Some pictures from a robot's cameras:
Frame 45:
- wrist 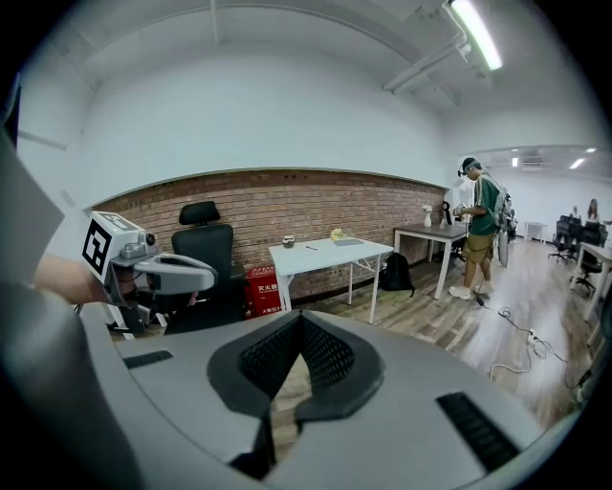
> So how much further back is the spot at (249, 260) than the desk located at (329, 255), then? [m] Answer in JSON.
{"estimate_m": 0.41}
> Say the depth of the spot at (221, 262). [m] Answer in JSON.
{"estimate_m": 1.03}
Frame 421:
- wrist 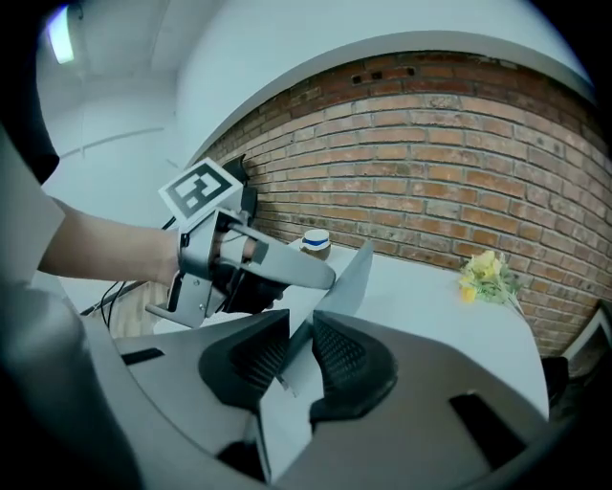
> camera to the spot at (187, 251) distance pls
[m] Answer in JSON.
{"estimate_m": 0.10}
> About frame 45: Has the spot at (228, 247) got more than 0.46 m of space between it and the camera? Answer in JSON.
{"estimate": true}
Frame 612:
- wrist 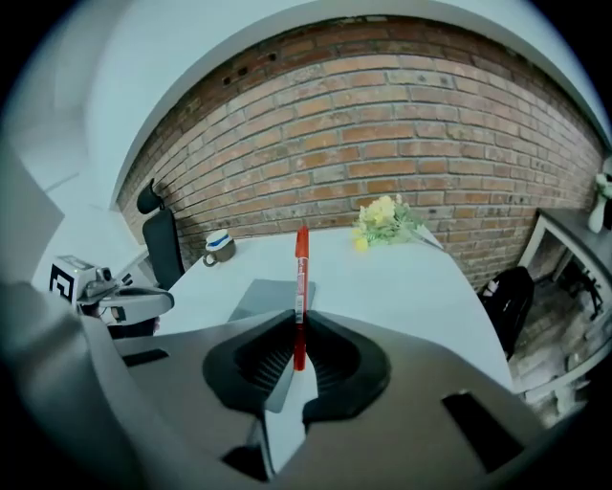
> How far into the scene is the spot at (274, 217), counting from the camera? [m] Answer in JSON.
{"estimate_m": 0.62}
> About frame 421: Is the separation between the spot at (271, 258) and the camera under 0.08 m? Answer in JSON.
{"estimate": false}
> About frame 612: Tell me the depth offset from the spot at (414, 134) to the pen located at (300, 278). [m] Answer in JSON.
{"estimate_m": -0.20}
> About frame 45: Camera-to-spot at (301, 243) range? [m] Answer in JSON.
{"estimate_m": 1.28}
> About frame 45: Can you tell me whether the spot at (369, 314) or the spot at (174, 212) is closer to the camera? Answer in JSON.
{"estimate": "spot at (174, 212)"}
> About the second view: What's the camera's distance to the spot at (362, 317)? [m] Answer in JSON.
{"estimate_m": 0.26}
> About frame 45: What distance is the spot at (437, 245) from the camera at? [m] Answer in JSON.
{"estimate_m": 2.33}
